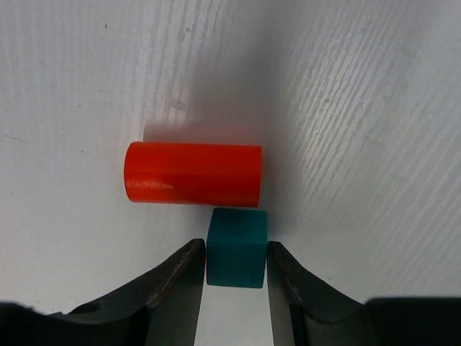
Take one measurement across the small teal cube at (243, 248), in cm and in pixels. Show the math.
Real size ≈ 2.4 cm
Endpoints: (207, 246), (266, 250)
Size in pixels = sqrt((266 - 207)^2 + (250 - 246)^2) = 59 px
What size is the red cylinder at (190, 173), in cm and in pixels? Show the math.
Real size ≈ 4.8 cm
Endpoints: (123, 171), (260, 176)
Size in pixels = sqrt((260 - 123)^2 + (176 - 171)^2) = 137 px
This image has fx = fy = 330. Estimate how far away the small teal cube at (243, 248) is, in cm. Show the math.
Depth = focal length * real size / size in pixels = 330 * 2.4 / 59 = 13.4 cm
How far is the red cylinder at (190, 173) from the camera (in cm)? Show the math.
Depth = focal length * real size / size in pixels = 330 * 4.8 / 137 = 11.6 cm
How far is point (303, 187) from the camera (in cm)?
14.5
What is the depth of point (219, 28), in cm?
11.3
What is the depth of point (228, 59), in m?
0.118
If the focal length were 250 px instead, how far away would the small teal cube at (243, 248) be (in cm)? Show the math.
Depth = focal length * real size / size in pixels = 250 * 2.4 / 59 = 10.2 cm
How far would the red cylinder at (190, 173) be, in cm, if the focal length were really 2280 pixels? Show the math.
Depth = focal length * real size / size in pixels = 2280 * 4.8 / 137 = 79.9 cm
